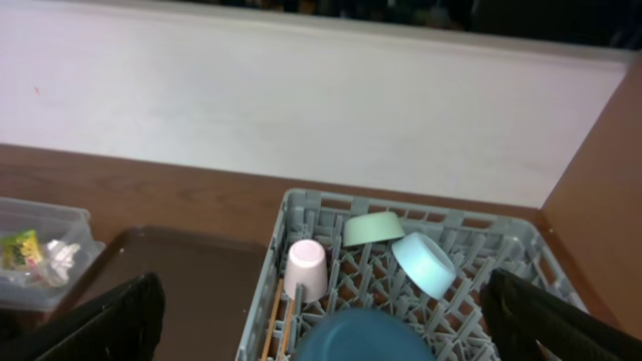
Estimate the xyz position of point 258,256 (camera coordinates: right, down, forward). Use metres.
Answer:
(-0.115, 0.149, 0.627)

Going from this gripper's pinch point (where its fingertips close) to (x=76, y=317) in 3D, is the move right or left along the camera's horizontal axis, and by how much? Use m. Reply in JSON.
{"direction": "left", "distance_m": 0.050}

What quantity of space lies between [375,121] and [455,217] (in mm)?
263

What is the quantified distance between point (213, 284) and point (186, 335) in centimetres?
9.5

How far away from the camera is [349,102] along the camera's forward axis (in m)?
0.71

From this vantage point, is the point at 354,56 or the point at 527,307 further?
the point at 354,56

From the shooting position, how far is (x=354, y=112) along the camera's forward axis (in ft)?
2.36

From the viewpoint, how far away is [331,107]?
28.24 inches

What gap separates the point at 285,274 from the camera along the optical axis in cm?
53.1

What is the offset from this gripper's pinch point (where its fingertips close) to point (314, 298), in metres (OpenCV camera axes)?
(-0.005, 0.161, 0.438)

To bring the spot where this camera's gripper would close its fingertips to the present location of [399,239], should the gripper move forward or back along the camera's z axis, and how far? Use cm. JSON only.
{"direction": "forward", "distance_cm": 48.0}

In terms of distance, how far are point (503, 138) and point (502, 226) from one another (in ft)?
0.68

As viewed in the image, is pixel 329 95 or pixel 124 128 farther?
pixel 124 128

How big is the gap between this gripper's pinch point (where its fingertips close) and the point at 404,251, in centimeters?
47.0

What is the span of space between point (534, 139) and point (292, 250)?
0.60m

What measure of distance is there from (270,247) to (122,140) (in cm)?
54.6

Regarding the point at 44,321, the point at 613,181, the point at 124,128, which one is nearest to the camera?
the point at 44,321

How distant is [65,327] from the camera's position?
0.209 ft

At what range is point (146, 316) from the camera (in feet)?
0.29

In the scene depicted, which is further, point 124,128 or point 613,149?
point 124,128

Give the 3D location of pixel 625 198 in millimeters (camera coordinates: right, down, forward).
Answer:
(562, 35, 589)

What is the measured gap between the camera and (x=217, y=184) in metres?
0.80

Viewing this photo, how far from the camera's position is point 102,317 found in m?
0.07

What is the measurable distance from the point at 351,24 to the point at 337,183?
374 mm

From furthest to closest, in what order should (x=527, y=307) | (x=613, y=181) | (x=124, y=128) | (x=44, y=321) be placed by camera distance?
(x=124, y=128) > (x=613, y=181) > (x=44, y=321) > (x=527, y=307)

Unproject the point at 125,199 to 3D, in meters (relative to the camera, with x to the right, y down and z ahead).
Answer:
(-0.431, 0.045, 0.726)

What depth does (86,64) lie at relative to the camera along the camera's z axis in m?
0.70
